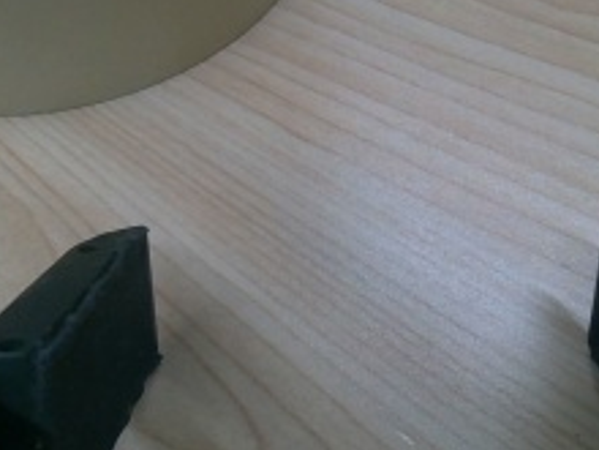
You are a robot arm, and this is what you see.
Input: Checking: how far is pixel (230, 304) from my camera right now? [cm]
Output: 11 centimeters
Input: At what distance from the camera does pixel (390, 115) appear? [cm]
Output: 13 centimeters
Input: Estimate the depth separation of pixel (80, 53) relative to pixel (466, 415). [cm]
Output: 2 centimeters
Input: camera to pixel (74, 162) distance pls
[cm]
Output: 13 centimeters
